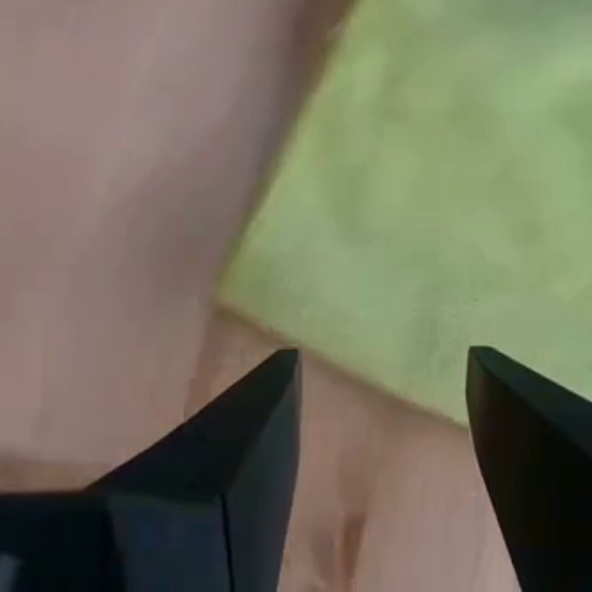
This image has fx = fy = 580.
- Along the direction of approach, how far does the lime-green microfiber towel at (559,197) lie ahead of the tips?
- 7.5 cm along the approach axis.
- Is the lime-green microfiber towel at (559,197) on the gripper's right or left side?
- Looks like right.
